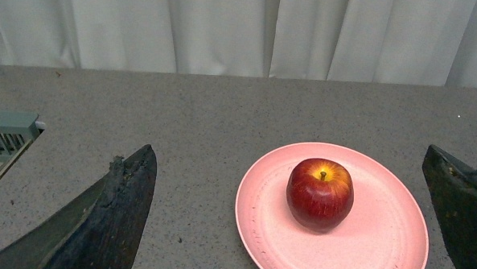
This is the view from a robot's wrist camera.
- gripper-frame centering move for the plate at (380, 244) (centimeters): right 13.6 / down 27.4
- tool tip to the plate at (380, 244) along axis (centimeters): 16.1
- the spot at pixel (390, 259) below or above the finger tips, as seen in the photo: below
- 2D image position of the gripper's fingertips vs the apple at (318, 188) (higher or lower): higher
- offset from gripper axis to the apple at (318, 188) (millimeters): right 58 / down 197
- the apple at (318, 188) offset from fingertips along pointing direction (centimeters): 17.5
